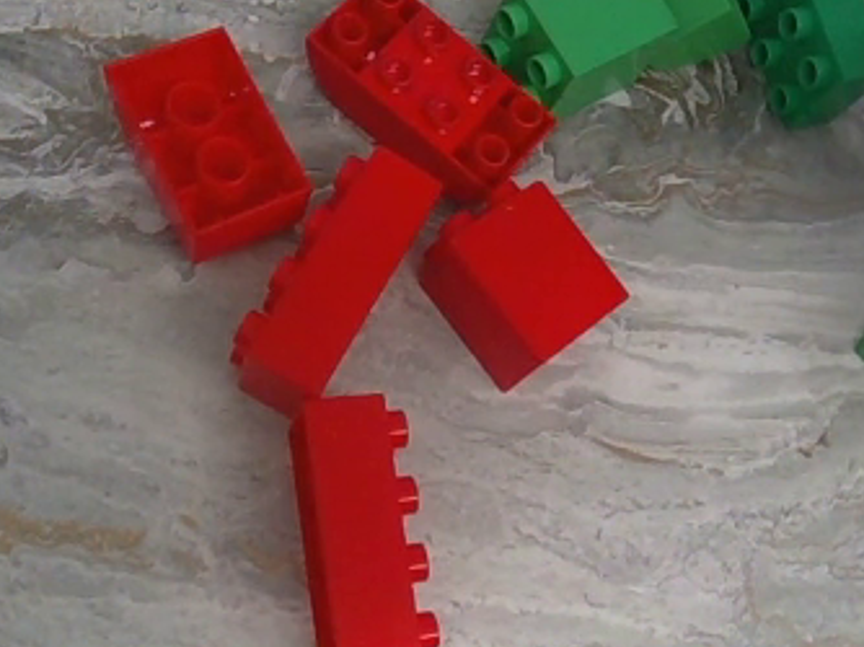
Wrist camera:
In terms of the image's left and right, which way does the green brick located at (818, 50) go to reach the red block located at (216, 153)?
left
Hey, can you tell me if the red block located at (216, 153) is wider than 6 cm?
No.
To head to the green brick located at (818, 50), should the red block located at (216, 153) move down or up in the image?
up
